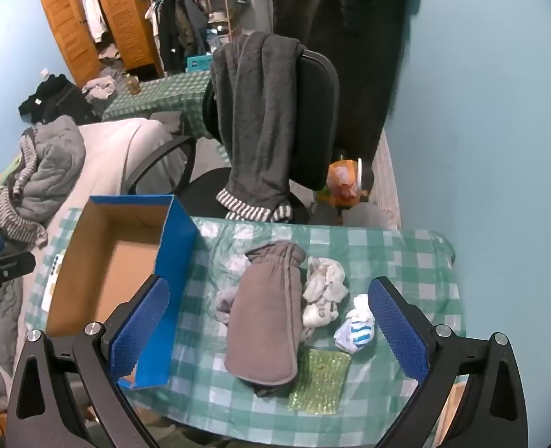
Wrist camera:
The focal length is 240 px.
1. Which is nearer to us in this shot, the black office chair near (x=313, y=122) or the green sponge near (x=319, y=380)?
The green sponge
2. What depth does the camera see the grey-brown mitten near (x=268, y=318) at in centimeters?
30.9 cm
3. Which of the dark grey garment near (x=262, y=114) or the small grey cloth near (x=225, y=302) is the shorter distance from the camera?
The small grey cloth
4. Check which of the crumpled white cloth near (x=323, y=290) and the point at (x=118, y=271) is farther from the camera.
The point at (x=118, y=271)
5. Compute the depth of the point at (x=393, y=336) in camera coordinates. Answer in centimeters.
8.4 cm
